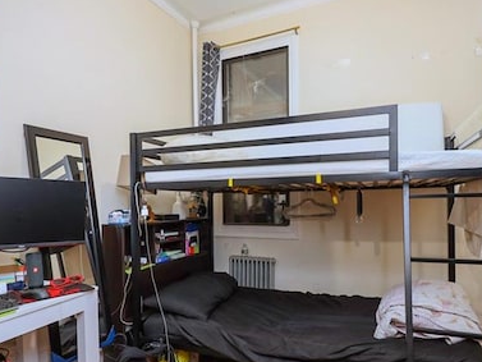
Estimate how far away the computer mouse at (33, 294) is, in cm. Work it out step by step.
Opposite edges: (20, 296), (48, 293)
Actual size ≈ 12.2 cm
Size in the image = sqrt((48 - 20)^2 + (296 - 293)^2) = 28 px
Focal length ≈ 330 px
Distance = focal length * actual size / size in the image = 330 * 12.2 / 28 = 143.8 cm
